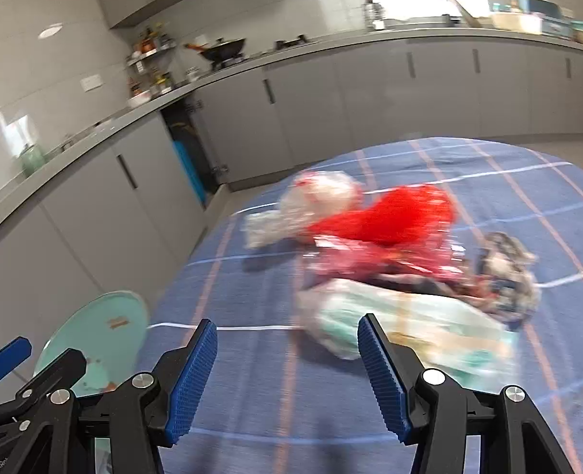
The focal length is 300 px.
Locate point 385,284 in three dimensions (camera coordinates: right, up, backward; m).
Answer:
(0.074, -0.037, -0.225)

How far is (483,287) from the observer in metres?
0.174

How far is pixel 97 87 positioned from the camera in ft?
4.650

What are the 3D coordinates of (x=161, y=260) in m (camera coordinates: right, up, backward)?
(-0.535, -0.094, -1.144)

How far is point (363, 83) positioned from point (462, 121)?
2.165 feet

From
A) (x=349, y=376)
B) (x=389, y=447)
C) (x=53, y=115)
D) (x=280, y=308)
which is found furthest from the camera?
(x=53, y=115)

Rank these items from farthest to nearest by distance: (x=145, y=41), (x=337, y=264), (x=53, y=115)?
(x=145, y=41) > (x=53, y=115) > (x=337, y=264)

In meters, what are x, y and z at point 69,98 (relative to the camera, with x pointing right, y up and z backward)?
(-1.251, 0.804, -1.203)

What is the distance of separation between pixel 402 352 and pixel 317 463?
108 millimetres

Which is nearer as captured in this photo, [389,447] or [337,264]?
[389,447]

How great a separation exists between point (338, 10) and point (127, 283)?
2.106 metres

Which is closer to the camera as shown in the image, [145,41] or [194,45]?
[194,45]

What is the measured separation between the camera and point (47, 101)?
1051 millimetres

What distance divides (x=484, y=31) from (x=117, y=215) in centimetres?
206.9

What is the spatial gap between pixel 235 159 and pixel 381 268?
1.731 m

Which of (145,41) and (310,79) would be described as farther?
(145,41)

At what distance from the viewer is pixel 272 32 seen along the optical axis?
1755 mm

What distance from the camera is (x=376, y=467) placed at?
12.5cm

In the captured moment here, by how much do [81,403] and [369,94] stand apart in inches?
68.76

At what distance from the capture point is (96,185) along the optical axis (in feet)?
2.717

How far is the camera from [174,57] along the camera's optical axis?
187.4cm

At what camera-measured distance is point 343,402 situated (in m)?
0.168

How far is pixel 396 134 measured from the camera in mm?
1627
